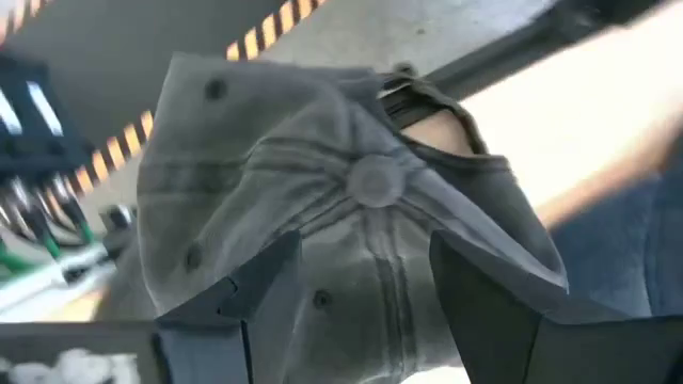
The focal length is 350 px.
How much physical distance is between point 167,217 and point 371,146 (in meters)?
0.087

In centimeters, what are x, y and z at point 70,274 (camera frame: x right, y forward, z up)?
(-13.2, 16.7, -4.0)

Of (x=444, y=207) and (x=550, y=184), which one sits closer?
(x=444, y=207)

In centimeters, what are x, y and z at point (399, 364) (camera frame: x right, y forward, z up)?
(2.0, 11.9, -5.9)

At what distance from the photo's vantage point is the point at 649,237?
0.186m

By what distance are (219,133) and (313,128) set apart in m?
0.041

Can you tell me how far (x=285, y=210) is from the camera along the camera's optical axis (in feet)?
0.420

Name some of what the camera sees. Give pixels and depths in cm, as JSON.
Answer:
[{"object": "crown button", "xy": [375, 181], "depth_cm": 12.5}, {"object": "grey cap", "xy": [363, 139], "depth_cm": 13.1}]

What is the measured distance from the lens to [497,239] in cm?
12.0

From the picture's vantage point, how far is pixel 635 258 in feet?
0.617

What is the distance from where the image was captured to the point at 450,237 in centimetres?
9.8

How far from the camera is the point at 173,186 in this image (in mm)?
141

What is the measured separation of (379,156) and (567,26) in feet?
0.436

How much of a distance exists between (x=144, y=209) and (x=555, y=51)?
210mm

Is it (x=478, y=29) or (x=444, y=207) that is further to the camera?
(x=478, y=29)

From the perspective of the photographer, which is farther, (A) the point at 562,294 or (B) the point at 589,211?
(B) the point at 589,211

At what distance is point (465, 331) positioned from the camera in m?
0.083

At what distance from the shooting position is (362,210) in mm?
125
